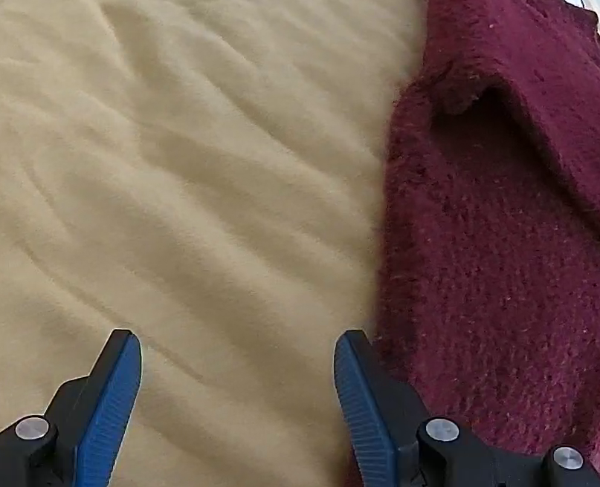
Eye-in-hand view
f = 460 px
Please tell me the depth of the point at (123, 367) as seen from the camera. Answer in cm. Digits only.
10.1
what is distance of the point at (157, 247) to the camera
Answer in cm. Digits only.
15.6
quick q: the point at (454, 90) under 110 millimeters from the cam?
no
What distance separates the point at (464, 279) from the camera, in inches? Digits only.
6.9
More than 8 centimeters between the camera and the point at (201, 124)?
yes
